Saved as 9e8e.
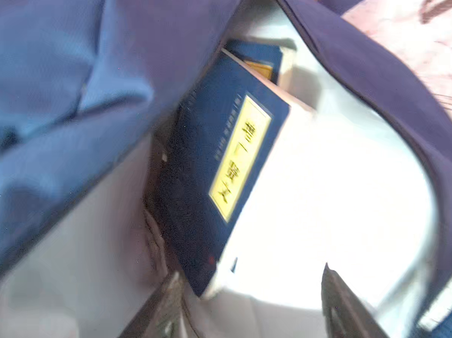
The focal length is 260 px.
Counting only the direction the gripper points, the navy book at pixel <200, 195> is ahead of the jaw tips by 10.9 cm.
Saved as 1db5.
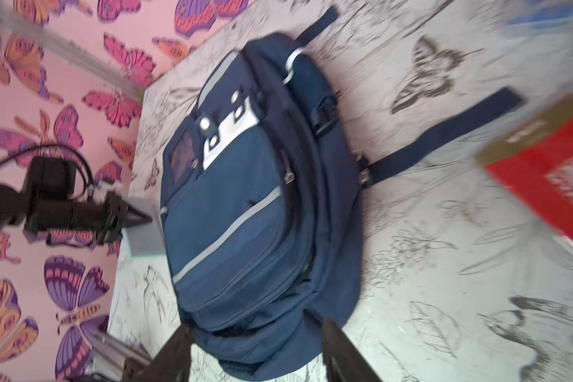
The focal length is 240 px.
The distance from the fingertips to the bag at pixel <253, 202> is 17.3 cm.
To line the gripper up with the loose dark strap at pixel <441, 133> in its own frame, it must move 3.8 cm up.
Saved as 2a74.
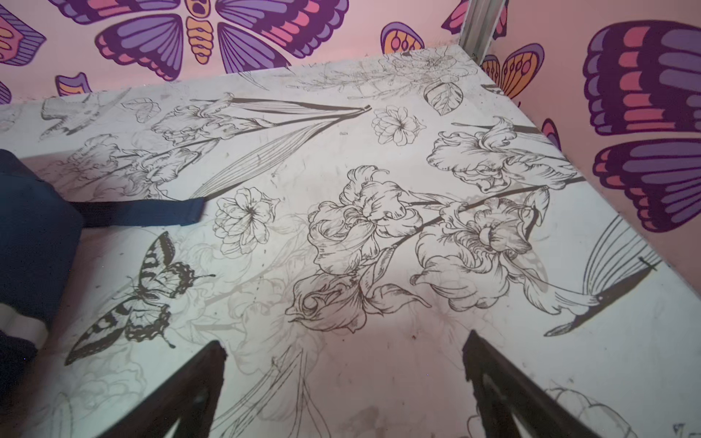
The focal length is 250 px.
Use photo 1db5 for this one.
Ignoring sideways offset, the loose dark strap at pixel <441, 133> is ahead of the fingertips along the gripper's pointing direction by 18.9 cm.
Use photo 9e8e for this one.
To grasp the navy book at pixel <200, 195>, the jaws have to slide left.
